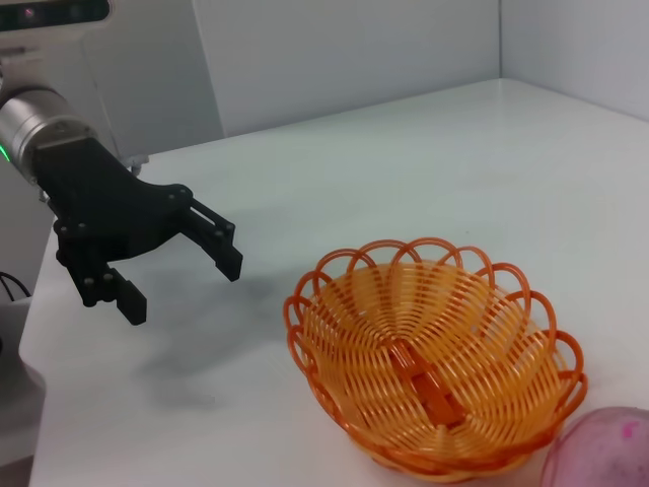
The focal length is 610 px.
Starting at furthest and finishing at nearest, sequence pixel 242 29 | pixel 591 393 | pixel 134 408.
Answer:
pixel 242 29, pixel 134 408, pixel 591 393

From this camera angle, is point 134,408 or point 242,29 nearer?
point 134,408

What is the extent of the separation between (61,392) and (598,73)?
0.619m

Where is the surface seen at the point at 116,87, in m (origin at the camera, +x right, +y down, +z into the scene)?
(-0.364, -0.267, 1.047)

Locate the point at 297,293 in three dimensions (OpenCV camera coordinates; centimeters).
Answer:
(-1.9, 2.7, 33.9)

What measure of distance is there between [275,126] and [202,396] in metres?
0.548

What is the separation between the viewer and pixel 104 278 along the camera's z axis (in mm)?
352

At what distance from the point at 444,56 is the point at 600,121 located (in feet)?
0.900

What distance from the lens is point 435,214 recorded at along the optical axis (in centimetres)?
50.2

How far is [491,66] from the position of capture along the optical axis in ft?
2.872

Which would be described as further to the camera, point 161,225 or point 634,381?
point 161,225

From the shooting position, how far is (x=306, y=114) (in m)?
0.833

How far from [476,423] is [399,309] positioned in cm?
9.6

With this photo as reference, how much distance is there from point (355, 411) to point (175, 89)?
0.902 metres

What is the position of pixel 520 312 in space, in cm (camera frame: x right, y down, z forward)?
(9.4, 3.4, 30.7)

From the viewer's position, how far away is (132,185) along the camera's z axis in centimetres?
37.8

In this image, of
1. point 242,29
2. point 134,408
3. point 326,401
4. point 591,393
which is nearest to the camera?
point 326,401

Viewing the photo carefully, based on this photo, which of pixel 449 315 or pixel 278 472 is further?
pixel 449 315

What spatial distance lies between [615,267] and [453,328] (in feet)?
0.423

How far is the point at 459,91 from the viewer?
2.746ft

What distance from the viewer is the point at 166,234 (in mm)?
382

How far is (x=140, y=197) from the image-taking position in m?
0.375

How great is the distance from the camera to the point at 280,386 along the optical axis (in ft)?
1.101
